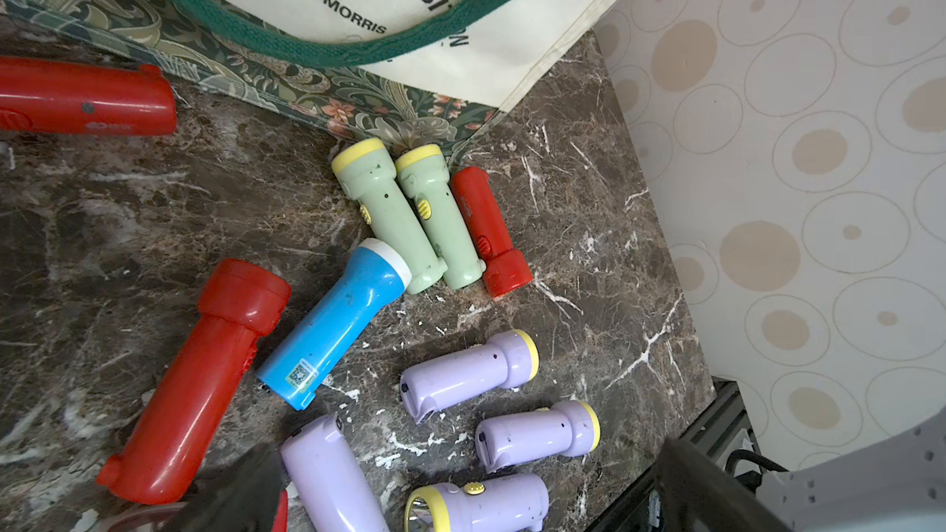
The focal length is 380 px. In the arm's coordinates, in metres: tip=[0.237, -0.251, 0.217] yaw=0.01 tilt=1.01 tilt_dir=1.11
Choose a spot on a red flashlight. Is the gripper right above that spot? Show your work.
Red flashlight: pixel (199, 380)
Where the gripper would land: (295, 434)
Gap right in the image ≈ -0.056 m
Gap up in the image ≈ 0.027 m
Image right, in the arm's axes = (cos(yaw), sin(yaw)) = (cos(0.01), sin(0.01)) = (1.000, 0.010)
Image up, in the arm's axes = (-sin(yaw), cos(yaw)) = (-0.010, 1.000)
Move = gap right · image right + gap up · image up = -0.056 · (1.000, 0.010) + 0.027 · (-0.010, 1.000) = (-0.056, 0.026) m
Goal = tip + move = (0.237, -0.251) + (-0.056, 0.026) = (0.181, -0.225) m
Distance to move = √((-0.056)² + 0.026²) = 0.062 m
Lined up (within 0.02 m)? 0.062 ≥ 0.02, so no
